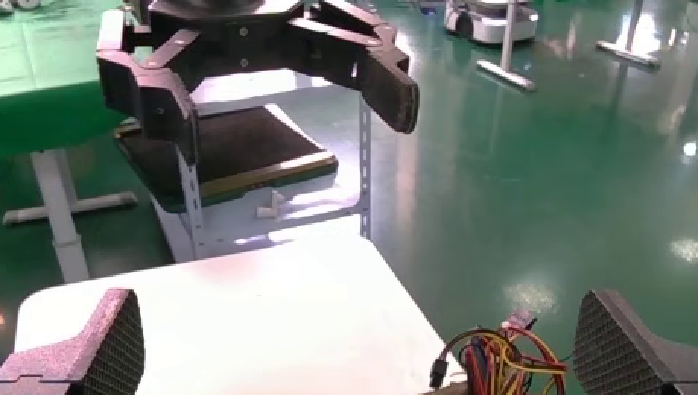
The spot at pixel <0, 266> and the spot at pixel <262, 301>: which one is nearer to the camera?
the spot at pixel <262, 301>
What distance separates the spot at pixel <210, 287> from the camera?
104.8 cm
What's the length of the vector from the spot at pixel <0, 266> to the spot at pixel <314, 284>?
192.9 cm
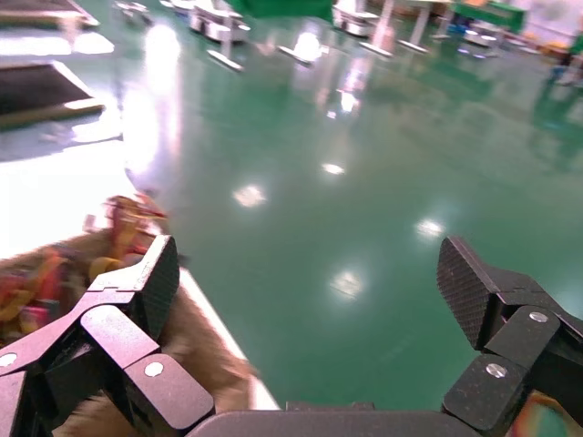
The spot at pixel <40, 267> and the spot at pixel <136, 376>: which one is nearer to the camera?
the spot at pixel <136, 376>
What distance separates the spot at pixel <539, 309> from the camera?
10.1 cm
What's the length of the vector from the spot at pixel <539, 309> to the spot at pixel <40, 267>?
45.1 cm
